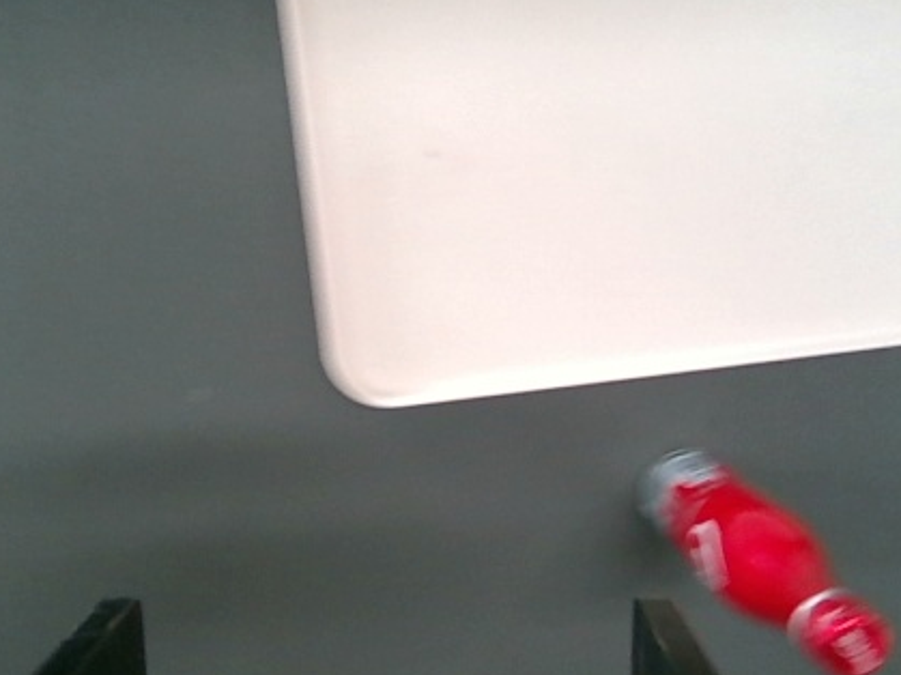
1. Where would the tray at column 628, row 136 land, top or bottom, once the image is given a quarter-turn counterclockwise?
top
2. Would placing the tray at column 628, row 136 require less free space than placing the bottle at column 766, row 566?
no
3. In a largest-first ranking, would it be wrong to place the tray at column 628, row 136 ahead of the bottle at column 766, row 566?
no
